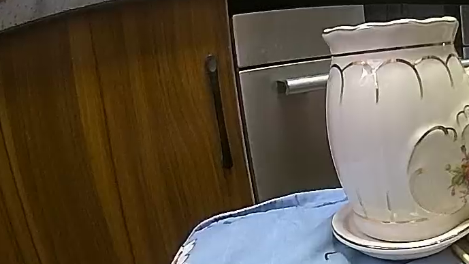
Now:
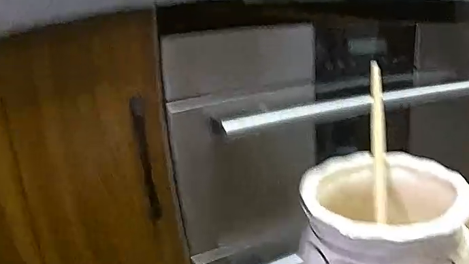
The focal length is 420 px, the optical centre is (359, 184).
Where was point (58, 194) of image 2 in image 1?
[139, 141]
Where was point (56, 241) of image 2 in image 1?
[135, 185]
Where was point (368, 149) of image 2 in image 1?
hidden
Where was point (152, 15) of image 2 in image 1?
out of view
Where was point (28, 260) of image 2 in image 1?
[107, 201]
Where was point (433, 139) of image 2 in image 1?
out of view
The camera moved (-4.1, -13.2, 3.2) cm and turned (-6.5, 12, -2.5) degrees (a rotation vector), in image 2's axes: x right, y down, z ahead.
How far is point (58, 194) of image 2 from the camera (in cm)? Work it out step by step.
Same point in image 1: (139, 141)
Lens distortion: too large to triangulate
Depth by eye ≈ 37.7 cm
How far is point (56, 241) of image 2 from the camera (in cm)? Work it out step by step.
Same point in image 1: (135, 185)
Lens distortion: too large to triangulate
Depth by eye ≈ 38.9 cm
